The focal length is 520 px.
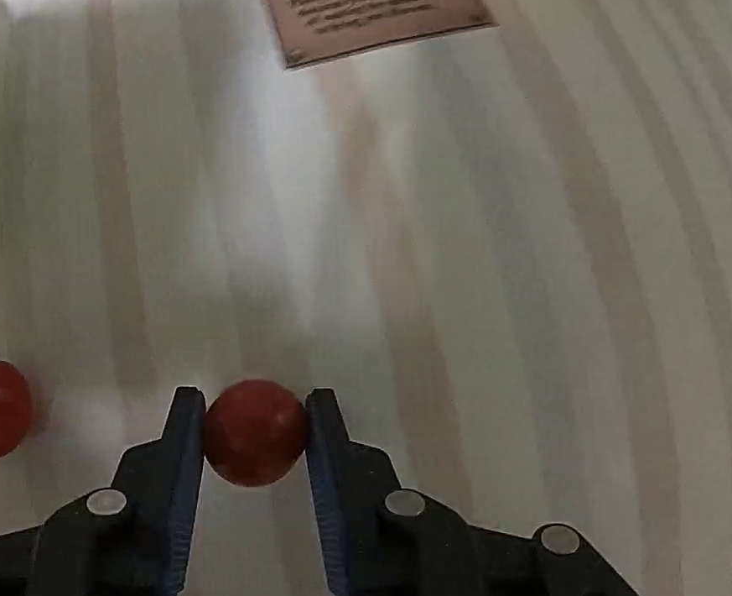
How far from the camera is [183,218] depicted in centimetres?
14.1

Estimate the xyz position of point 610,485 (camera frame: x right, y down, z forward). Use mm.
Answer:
(70, 51, 125)

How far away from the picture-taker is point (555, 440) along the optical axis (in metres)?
0.13

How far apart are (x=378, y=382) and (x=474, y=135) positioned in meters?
0.07

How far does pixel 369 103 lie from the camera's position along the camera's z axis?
146 millimetres

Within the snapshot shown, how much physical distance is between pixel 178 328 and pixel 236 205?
3.8 cm

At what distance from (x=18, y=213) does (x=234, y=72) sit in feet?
0.29

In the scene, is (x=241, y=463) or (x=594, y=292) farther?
(x=594, y=292)

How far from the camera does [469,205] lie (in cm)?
13.9

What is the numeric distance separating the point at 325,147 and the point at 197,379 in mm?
74

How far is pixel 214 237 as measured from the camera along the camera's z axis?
14.0cm

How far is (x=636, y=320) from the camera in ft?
0.44

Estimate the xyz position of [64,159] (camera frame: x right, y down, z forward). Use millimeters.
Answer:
(-98, -46, 146)

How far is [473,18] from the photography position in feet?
0.49

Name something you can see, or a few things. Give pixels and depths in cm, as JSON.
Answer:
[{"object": "small tomato", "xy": [256, 431], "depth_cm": 10.7}]

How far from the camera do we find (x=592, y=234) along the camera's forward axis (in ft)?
0.45

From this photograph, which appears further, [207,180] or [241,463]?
[207,180]

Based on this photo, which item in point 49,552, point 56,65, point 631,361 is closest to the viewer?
point 49,552
